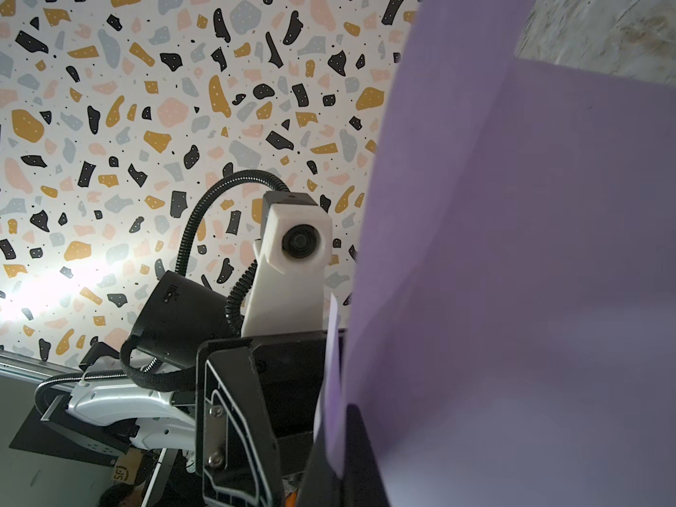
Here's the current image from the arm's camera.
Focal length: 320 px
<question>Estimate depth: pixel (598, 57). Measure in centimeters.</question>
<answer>30.4</answer>
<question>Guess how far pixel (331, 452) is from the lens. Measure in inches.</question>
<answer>3.0</answer>
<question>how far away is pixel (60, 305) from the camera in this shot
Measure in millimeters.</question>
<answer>719</answer>
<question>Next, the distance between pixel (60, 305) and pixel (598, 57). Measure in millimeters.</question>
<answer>996</answer>
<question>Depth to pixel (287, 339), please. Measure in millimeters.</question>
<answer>185</answer>
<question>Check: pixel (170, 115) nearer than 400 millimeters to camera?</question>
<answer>No</answer>
